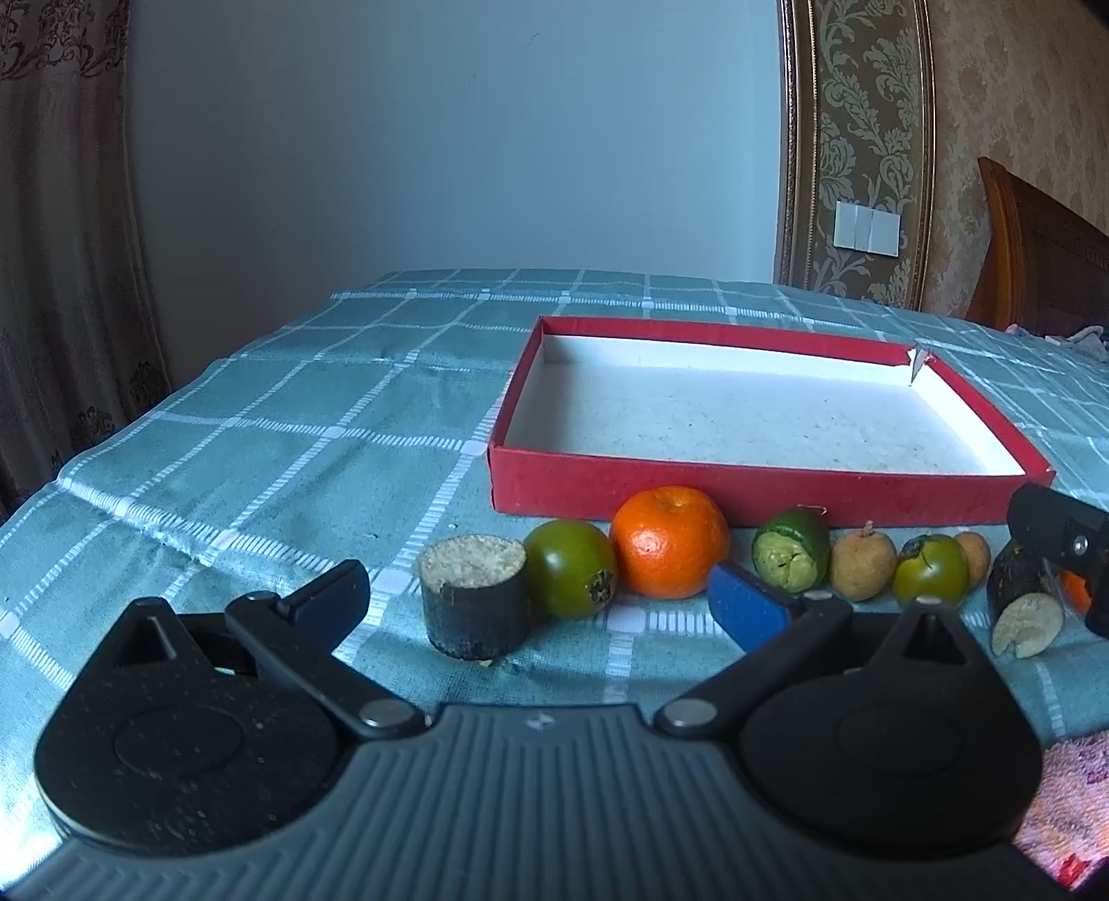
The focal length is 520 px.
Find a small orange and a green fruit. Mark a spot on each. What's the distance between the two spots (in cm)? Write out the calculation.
Small orange: at (667, 536), depth ~ 16.9 cm
Green fruit: at (572, 558), depth ~ 16.2 cm
Offset across the image ~ 3.3 cm
Depth offset = 16.9 - 16.2 = 0.7 cm
Straight-line distance = sqrt(offset across the image**2 + depth offset**2) = sqrt(3.3**2 + 0.7**2) = 3.4 cm
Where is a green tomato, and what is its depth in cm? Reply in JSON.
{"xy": [933, 567], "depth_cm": 14.5}
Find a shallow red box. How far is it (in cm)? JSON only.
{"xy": [768, 421], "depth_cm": 29.6}
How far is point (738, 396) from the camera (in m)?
0.322
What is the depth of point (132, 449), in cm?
27.9
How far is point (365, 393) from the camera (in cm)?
33.9
